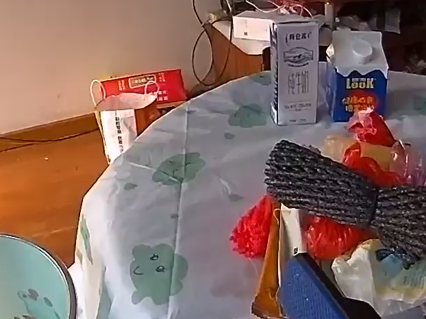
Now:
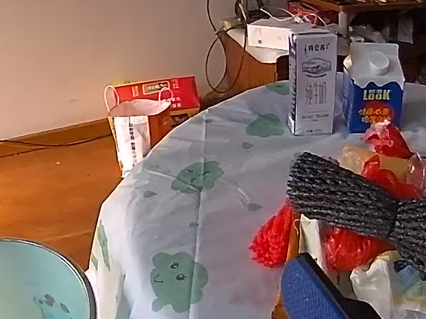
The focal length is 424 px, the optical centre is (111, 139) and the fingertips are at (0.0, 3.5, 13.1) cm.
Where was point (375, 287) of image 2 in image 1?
[358, 277]
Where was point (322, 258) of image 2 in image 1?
[303, 248]
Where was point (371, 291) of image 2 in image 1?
[354, 281]
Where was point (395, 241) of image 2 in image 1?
[376, 229]
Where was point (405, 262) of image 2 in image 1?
[388, 251]
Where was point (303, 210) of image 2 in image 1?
[281, 199]
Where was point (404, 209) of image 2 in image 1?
[385, 196]
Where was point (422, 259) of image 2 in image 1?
[404, 248]
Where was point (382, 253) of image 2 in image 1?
[363, 242]
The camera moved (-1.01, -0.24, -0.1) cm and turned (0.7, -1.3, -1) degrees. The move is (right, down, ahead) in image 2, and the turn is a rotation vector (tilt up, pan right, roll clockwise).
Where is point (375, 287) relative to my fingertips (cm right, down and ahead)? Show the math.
In image 1: (358, 277)
Lens distortion: too large to triangulate
Depth by eye: about 21.6 cm
Right of the camera: about 16.6 cm
Down from the camera: about 9.3 cm
Offset = (right, down, depth) - fingertips = (16.6, 9.3, 21.6) - (0.0, 3.5, 13.1) = (16.6, 5.8, 8.5) cm
Between the fingers? no
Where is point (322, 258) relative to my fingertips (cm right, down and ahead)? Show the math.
In image 1: (303, 248)
Lens distortion: too large to triangulate
Depth by eye: about 26.5 cm
Right of the camera: about 14.9 cm
Down from the camera: about 8.4 cm
Offset = (right, down, depth) - fingertips = (14.9, 8.4, 26.5) - (0.0, 3.5, 13.1) = (14.9, 4.9, 13.4) cm
Between the fingers? no
